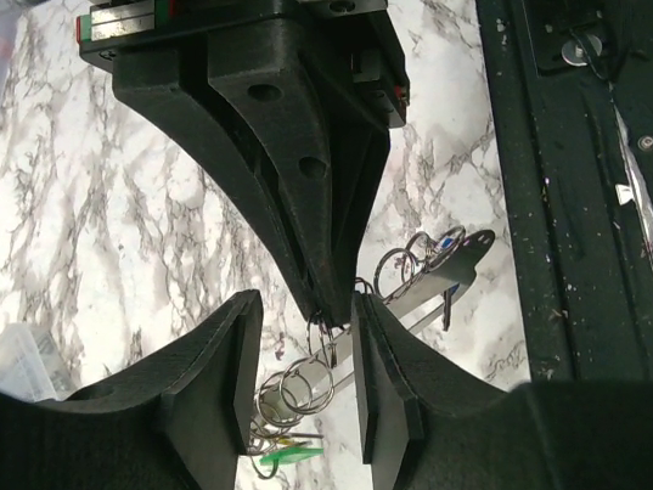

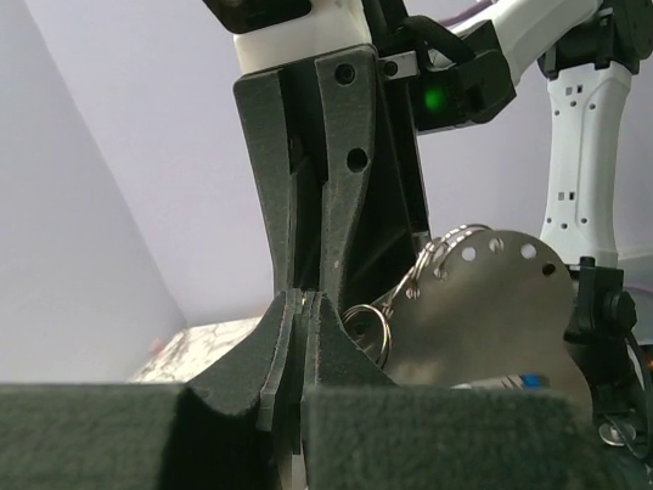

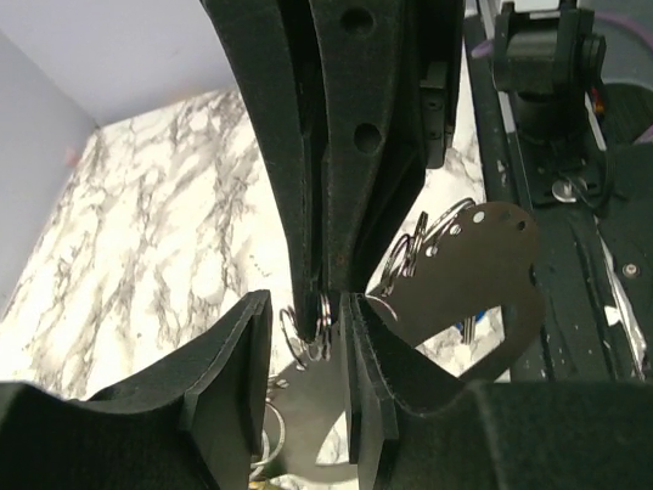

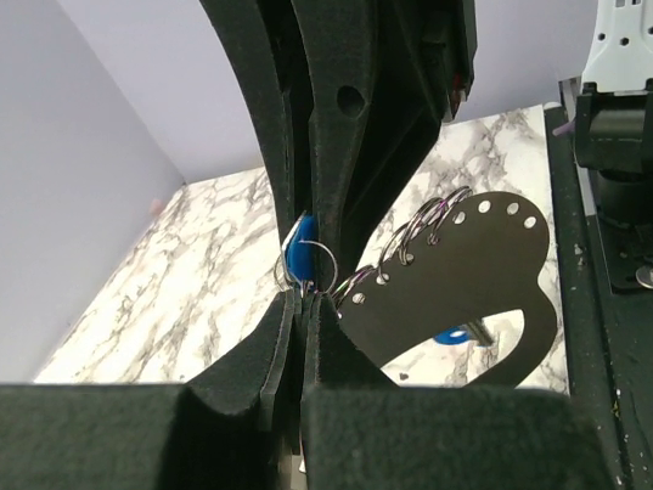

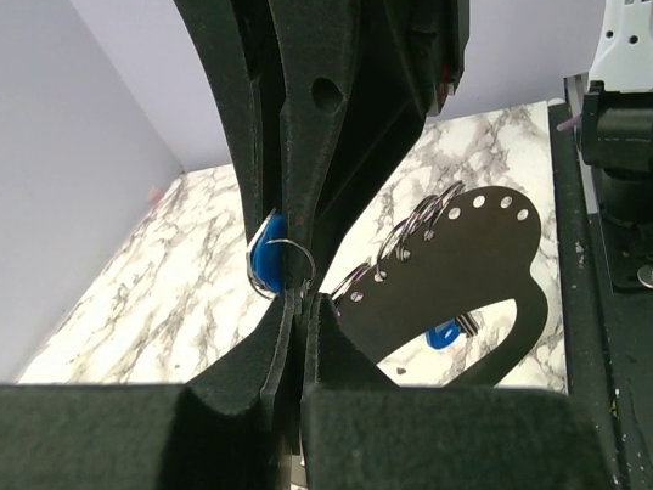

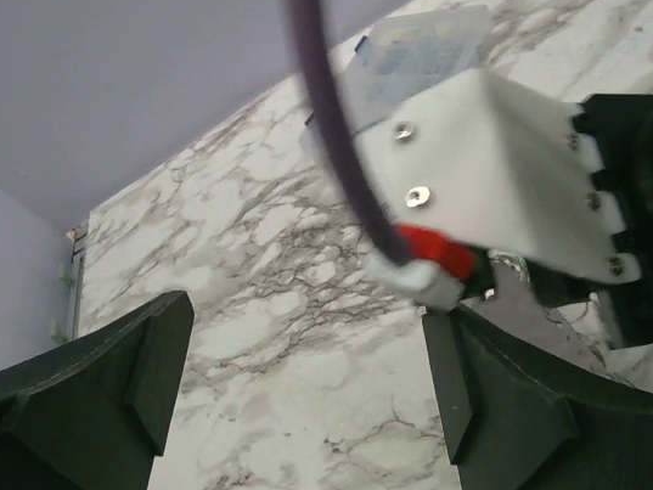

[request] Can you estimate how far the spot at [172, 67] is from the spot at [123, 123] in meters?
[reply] 0.105 m
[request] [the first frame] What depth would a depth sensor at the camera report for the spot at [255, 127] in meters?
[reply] 0.125 m
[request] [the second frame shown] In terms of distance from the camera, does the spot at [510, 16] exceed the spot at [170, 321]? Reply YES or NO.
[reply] NO
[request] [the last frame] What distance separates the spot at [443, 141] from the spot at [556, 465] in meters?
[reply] 0.083 m
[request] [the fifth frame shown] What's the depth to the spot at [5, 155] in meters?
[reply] 0.695 m
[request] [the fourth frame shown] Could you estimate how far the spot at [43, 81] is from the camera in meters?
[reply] 0.767 m
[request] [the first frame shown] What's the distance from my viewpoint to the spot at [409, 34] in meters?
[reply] 0.473 m
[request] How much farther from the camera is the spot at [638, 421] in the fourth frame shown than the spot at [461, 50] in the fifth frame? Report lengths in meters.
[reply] 0.194 m
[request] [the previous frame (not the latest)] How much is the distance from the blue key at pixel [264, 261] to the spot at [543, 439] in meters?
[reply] 0.122 m
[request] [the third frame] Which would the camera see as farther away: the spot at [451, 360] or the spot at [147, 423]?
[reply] The spot at [451, 360]
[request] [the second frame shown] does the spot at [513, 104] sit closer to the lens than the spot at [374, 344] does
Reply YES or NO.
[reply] NO
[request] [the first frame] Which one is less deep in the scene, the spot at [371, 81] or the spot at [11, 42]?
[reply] The spot at [371, 81]
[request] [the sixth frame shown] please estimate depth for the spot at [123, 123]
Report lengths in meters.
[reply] 0.649 m
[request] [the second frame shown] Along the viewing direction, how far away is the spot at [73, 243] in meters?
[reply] 0.861 m
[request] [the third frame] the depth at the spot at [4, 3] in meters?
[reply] 0.750 m
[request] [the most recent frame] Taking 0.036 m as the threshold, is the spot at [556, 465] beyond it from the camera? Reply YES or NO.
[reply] YES
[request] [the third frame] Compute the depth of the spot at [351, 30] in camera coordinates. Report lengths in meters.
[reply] 0.114 m
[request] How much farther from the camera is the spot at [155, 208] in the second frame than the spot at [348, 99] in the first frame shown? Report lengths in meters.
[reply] 0.838 m
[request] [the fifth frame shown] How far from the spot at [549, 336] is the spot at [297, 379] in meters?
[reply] 0.359 m
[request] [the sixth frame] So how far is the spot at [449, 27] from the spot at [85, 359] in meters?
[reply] 0.495 m
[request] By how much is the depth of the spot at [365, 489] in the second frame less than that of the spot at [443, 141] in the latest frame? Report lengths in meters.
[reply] 0.095 m
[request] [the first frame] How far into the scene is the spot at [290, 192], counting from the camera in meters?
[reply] 0.148 m
